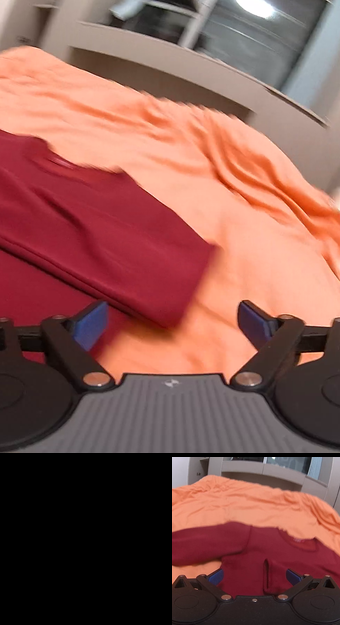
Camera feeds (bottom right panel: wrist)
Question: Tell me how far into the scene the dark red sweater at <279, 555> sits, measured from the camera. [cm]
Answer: 23.9

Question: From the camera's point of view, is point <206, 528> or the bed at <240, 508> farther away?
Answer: bed at <240, 508>

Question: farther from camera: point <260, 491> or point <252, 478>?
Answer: point <252, 478>

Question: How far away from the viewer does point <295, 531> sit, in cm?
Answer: 36.9

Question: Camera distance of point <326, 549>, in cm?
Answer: 30.3

